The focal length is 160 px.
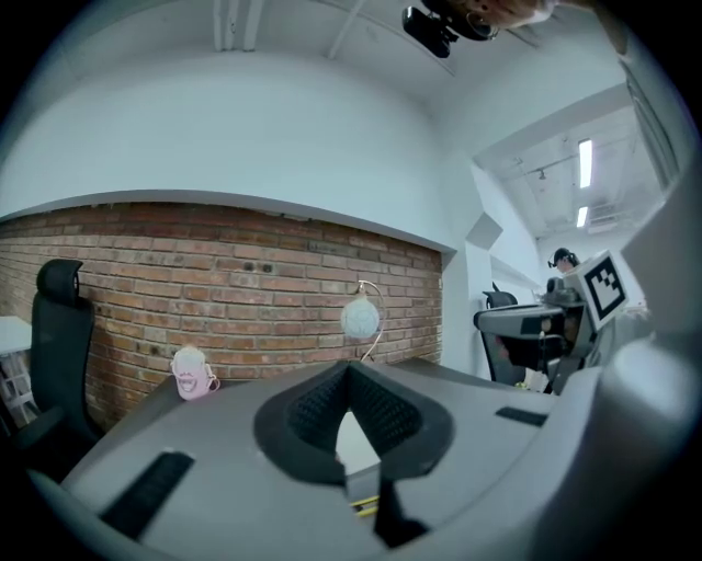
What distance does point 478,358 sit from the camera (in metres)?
0.865

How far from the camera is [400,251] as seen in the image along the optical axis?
91.1cm

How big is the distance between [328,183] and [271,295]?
49.5cm

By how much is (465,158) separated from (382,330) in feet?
4.197

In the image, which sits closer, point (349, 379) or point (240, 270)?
point (349, 379)

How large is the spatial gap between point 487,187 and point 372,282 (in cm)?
114.2

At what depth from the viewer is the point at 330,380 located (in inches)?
3.13

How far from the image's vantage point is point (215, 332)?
0.498 metres

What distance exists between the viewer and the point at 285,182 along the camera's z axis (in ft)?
1.724

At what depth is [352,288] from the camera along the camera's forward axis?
2.488ft

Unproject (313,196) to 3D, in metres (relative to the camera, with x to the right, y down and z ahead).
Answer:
(-0.134, -0.312, 0.567)

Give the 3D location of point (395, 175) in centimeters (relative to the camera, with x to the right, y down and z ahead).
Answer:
(24.2, -55.4, 77.1)

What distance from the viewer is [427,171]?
921 millimetres

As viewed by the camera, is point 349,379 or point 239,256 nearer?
point 349,379

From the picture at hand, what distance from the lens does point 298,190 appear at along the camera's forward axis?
0.545 m

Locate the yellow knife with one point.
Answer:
(364, 507)

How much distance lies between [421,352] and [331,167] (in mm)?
1093

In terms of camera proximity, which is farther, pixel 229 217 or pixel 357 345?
pixel 357 345
